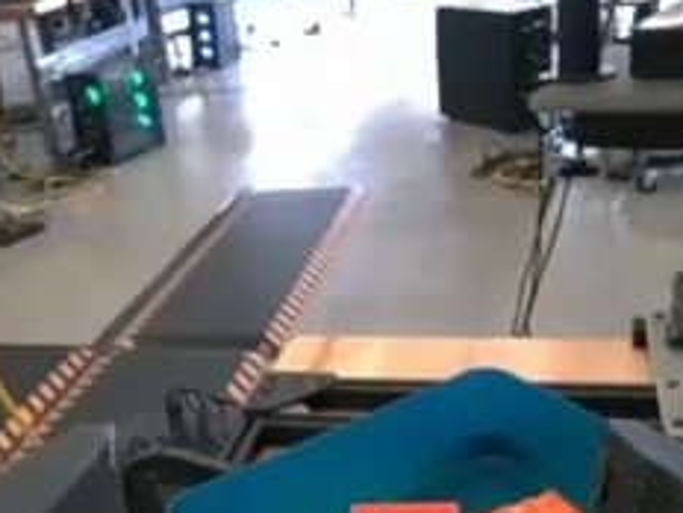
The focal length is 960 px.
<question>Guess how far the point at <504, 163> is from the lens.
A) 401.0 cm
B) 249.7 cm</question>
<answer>A</answer>
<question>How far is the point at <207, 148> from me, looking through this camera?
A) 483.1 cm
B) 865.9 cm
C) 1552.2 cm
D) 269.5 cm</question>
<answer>A</answer>
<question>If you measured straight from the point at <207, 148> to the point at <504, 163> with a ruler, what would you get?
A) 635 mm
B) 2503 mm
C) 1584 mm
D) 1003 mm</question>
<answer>C</answer>
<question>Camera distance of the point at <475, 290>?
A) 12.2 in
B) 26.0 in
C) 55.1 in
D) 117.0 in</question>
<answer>D</answer>
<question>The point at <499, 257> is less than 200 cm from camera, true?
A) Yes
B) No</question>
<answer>B</answer>
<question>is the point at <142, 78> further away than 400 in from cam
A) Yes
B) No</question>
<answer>B</answer>
